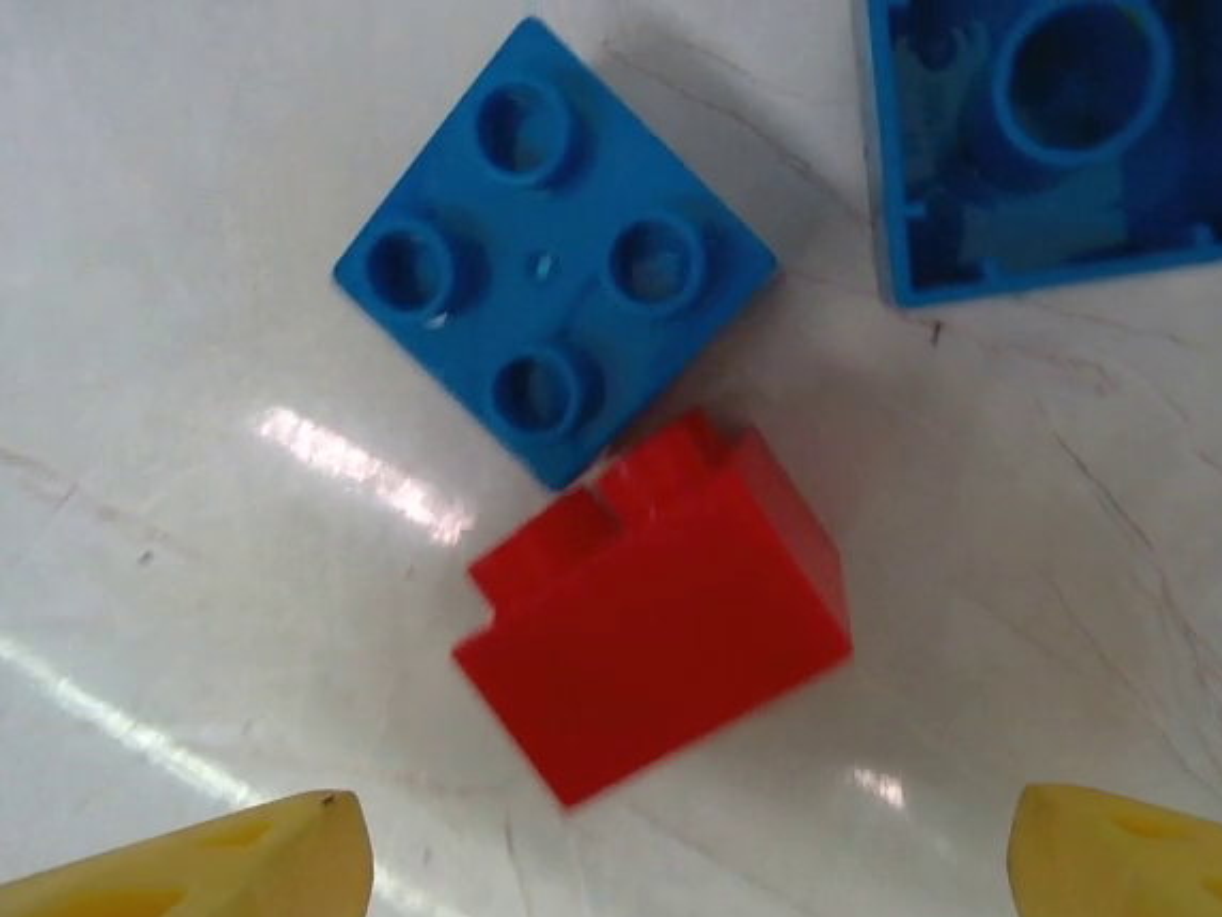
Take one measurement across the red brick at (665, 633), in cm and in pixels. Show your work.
Physical span ≈ 2.7 cm
Edge pixels: (571, 491), (725, 723)
Span in pixels = √((725 - 571)² + (723 - 491)²) = 278 px
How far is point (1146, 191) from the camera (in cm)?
8.1
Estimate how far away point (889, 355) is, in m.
0.094
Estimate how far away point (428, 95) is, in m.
0.095
